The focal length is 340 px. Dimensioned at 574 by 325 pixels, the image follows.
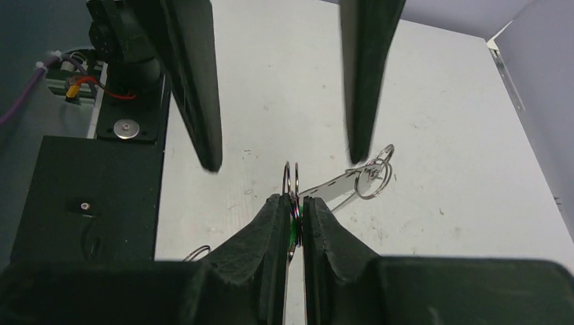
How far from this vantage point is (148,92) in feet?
1.547

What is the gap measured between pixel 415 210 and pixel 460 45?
0.476 meters

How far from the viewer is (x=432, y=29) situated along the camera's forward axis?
30.25 inches

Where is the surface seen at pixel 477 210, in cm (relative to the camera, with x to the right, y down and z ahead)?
(32.4, 8.1, 56.2)

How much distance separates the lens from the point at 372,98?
0.352 feet

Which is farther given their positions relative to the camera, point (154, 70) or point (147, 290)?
point (154, 70)

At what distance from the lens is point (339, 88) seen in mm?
594

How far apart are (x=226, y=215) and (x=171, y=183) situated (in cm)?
7.9

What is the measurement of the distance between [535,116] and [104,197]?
2.765ft

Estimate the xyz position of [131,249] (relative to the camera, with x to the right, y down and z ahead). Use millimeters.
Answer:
(-171, 97, 385)

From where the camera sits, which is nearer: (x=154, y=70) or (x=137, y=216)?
(x=137, y=216)

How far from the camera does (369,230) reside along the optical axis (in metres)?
0.483

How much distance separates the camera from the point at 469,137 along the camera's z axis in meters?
0.641

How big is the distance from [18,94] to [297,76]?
0.382m

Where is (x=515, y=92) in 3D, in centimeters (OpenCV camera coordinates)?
(53.6, -16.4, 76.8)

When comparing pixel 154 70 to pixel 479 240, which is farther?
pixel 479 240

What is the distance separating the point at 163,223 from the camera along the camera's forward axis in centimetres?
40.8

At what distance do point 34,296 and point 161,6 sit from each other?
0.276ft

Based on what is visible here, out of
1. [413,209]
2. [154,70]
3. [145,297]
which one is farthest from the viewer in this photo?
[413,209]

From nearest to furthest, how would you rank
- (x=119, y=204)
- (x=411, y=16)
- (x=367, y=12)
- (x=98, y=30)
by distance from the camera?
(x=367, y=12) → (x=98, y=30) → (x=119, y=204) → (x=411, y=16)

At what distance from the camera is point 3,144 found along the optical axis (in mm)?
396

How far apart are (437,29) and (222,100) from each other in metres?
0.562

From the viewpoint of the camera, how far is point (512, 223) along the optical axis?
1.879ft
